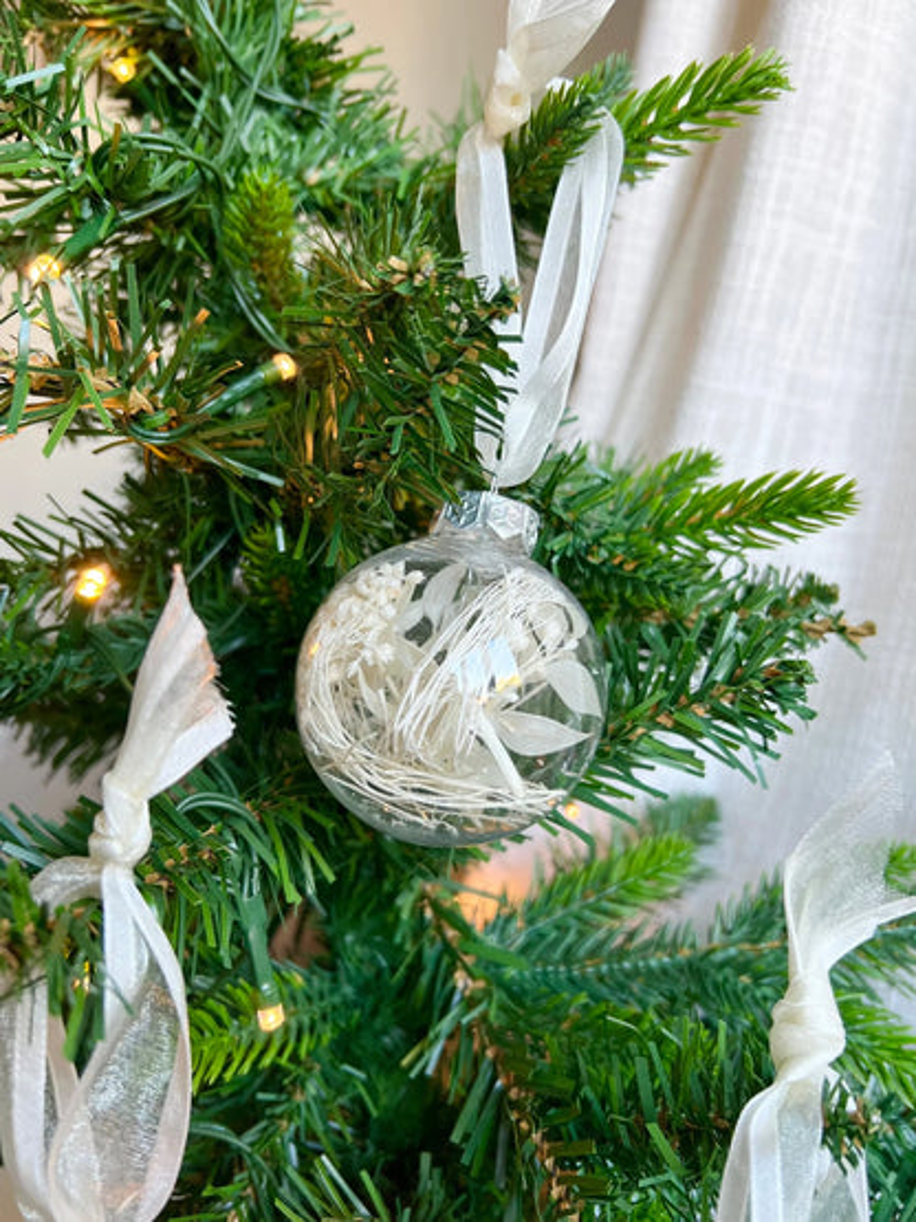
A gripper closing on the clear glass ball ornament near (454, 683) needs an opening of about 2.3 inches.
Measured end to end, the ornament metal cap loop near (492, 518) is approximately 0.8 inches.
